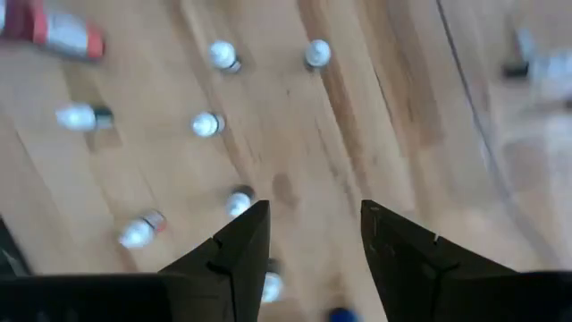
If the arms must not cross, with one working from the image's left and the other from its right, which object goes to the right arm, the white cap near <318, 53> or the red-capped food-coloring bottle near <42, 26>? the white cap
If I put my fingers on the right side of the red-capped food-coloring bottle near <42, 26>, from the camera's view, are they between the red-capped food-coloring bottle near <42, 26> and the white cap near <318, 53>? yes
